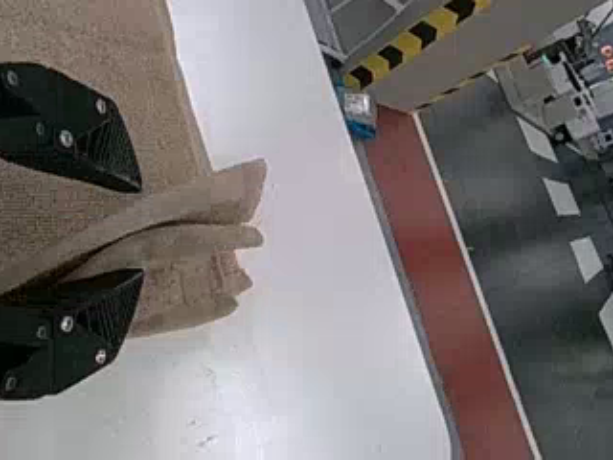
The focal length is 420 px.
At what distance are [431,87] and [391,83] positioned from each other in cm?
37.1

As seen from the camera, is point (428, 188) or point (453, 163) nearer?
point (428, 188)

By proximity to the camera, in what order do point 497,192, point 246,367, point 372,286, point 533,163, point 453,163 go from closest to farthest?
point 246,367, point 372,286, point 453,163, point 497,192, point 533,163

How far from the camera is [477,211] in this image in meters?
3.464

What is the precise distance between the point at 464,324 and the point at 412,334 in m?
2.358

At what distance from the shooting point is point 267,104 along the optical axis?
39.1 cm

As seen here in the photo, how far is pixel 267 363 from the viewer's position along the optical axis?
290 millimetres

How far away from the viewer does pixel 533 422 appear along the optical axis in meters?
2.855

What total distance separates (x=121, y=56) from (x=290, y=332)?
0.751 ft

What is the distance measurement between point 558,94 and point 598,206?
138.57 inches

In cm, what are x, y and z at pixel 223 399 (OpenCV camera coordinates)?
(-5.2, 10.5, 25.5)

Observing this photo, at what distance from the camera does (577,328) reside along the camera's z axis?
4522 millimetres

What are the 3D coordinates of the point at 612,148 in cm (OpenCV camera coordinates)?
(781.6, -209.1, 1096.7)

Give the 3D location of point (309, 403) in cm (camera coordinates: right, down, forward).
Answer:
(0.2, 12.7, 30.5)

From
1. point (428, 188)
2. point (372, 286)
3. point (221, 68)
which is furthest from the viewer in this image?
point (428, 188)

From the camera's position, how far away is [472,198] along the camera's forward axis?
11.378ft

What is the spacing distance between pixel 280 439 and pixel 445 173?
10.447 ft

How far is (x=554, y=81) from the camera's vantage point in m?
6.803

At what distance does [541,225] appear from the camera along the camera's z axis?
4895 millimetres

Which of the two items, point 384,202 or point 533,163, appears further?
point 533,163

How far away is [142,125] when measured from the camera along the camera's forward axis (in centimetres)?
26.9

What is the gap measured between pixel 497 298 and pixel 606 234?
7.054 m

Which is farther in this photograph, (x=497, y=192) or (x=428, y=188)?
(x=497, y=192)
